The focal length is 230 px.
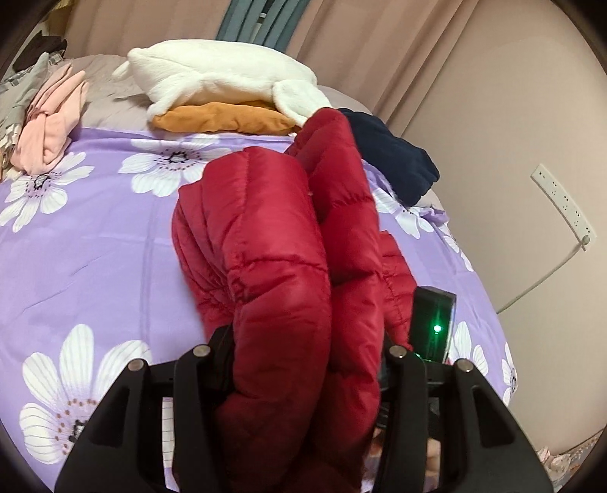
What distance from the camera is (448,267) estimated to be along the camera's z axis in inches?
20.05

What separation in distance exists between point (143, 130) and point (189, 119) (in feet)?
0.382

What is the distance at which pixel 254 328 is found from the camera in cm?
7.0

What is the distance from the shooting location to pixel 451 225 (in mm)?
1065

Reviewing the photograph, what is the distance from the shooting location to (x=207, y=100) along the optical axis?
0.376 meters

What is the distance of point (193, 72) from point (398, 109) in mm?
1378

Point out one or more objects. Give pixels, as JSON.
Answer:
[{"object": "bed", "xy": [95, 247]}]

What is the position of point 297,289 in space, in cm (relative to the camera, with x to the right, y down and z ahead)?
(-0.2, 1.3, 7.1)

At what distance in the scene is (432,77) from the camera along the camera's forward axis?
1.020 m

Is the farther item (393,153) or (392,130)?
(392,130)

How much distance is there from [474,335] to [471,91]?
52.11 inches

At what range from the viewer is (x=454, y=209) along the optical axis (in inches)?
41.20

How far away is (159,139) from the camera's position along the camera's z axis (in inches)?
14.38

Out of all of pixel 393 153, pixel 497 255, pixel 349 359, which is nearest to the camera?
pixel 349 359

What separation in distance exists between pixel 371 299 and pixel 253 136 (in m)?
0.451

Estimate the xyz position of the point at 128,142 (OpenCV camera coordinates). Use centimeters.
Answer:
(-35.9, -21.3, 34.0)

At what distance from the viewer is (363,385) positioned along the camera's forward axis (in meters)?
0.065

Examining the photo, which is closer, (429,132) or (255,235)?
(255,235)
